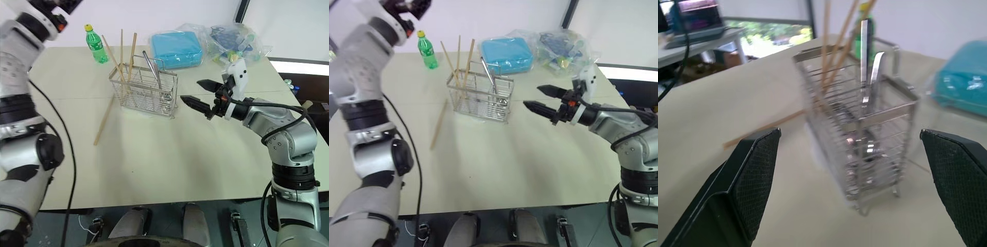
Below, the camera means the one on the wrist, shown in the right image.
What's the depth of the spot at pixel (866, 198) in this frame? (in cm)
Its depth is about 26.6 cm.

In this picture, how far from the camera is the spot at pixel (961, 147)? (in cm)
About 7.3 cm.

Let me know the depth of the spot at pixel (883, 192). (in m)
That's 0.272 m.

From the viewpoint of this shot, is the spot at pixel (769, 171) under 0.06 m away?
Nope

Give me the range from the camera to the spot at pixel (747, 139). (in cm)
Somewhere near 7.9 cm.

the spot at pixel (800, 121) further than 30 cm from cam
Yep

